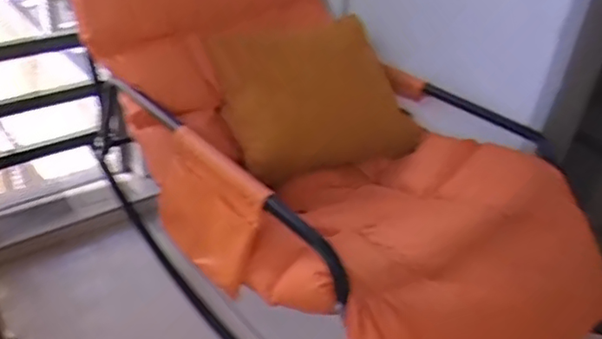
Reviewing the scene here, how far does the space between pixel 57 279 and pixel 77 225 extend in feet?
0.54

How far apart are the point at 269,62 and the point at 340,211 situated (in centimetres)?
42.0

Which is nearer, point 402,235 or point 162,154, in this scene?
point 402,235

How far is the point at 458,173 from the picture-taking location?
3.955ft

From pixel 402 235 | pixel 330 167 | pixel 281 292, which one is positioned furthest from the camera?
pixel 330 167

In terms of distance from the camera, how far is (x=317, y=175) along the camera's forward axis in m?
1.29

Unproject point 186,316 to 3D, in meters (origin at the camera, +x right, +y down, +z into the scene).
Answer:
(-0.309, 0.397, 1.607)

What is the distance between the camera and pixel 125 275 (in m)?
1.63

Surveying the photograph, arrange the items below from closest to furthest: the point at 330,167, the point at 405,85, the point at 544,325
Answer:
the point at 544,325, the point at 330,167, the point at 405,85

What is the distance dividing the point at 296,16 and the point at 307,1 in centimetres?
5.7

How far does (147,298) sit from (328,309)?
866mm

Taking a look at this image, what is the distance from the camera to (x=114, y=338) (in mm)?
1640

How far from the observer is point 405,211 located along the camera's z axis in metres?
1.08

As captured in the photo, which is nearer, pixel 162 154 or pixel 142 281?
pixel 162 154

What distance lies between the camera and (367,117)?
1327mm

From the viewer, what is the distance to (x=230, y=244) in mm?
1041

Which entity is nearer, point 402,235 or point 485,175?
point 402,235

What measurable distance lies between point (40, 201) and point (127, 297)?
0.35 metres

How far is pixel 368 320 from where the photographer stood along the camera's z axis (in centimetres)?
88.9

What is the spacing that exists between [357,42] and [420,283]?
25.35 inches

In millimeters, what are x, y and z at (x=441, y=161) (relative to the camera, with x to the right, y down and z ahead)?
(284, -16, 1227)

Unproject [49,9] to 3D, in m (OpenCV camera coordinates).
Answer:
(-1.098, -0.696, 2.561)

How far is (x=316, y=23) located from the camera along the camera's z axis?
1.40m
